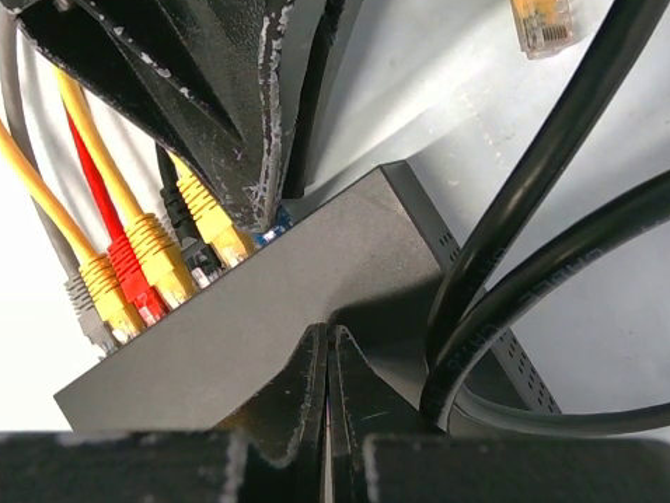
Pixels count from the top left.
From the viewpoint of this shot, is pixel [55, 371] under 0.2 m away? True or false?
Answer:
False.
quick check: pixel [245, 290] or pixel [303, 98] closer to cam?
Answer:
Pixel [303, 98].
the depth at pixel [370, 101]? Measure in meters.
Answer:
Roughly 0.173 m.
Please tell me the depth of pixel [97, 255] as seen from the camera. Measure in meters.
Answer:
Roughly 0.211 m.
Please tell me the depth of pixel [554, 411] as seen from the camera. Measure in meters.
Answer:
Roughly 0.162 m.
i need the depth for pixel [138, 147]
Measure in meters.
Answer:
Roughly 0.210 m.
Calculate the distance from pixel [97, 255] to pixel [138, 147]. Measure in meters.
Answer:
Roughly 0.042 m.
